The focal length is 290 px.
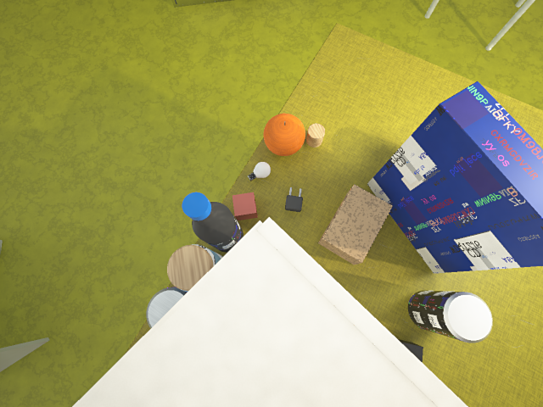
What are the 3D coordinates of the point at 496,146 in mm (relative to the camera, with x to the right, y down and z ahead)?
(236, -60, 306)

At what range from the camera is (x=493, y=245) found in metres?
0.362

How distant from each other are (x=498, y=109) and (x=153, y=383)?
1.373 ft

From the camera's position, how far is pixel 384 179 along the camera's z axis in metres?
0.509

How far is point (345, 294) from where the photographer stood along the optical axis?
225 millimetres

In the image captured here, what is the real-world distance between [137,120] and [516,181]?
5.313 feet

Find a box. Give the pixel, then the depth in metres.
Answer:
(355, 225), 0.501 metres

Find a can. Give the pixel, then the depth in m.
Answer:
(451, 315), 0.398 m

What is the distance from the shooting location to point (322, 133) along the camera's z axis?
1.864 ft

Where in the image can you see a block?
(244, 206)

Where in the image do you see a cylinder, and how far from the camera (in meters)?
(315, 135), 0.567 meters

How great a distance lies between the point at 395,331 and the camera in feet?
1.661

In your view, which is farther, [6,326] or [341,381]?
[6,326]

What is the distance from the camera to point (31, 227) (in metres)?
1.392

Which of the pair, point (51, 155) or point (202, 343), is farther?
point (51, 155)

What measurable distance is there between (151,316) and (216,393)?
9.23 inches

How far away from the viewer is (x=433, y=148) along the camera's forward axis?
0.366 metres

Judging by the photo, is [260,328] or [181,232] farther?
[181,232]

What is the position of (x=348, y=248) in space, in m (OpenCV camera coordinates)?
(0.129, 0.075, 0.491)

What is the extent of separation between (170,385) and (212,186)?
4.130 feet

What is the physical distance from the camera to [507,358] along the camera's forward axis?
0.492 meters
